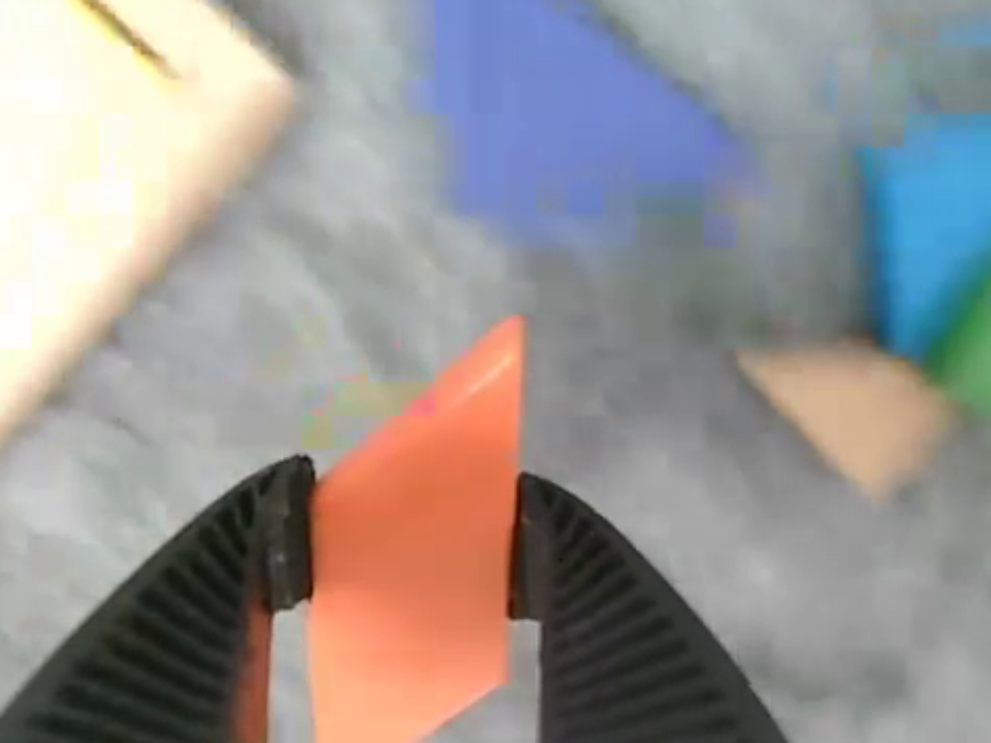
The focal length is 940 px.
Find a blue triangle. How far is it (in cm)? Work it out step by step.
Location: (567, 129)
Edges: (451, 171), (591, 9)
Span in pixels = √((591 - 451)² + (171 - 9)²) = 214 px
Actual span ≈ 3.3 cm
Distance = focal length × actual span / span in pixels = 940 × 3.3 / 214 = 14.5 cm
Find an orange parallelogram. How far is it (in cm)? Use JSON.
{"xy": [414, 511], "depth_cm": 12.8}
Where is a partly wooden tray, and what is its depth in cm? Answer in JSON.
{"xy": [11, 105], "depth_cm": 14.5}
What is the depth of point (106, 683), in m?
0.087
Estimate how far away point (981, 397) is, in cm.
15.2
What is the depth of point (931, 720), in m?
0.196
